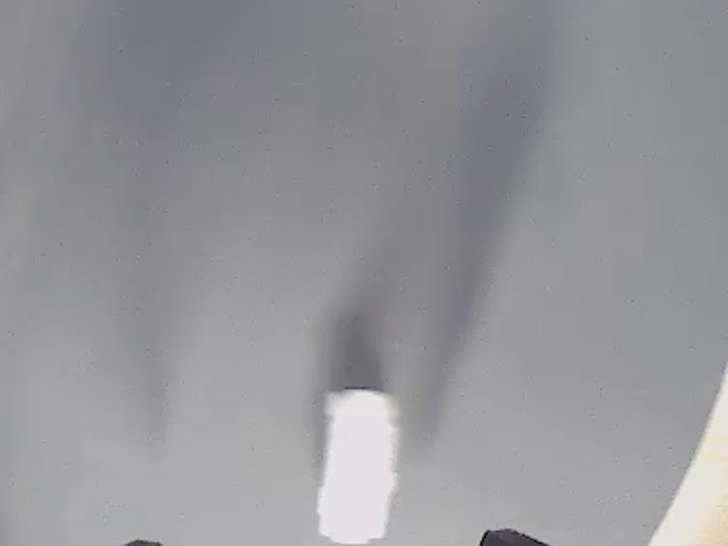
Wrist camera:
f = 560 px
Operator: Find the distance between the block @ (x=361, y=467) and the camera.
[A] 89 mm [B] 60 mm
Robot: [A] 89 mm
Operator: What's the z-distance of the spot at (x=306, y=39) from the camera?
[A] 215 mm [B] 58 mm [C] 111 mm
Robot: [C] 111 mm
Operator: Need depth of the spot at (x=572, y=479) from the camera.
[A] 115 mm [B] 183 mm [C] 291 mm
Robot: [A] 115 mm
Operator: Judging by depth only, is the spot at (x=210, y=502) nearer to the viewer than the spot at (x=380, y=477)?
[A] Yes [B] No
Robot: [B] No
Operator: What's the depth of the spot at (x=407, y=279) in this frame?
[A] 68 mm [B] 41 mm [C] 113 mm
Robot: [C] 113 mm
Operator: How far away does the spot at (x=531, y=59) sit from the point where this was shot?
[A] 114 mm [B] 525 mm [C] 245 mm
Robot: [A] 114 mm
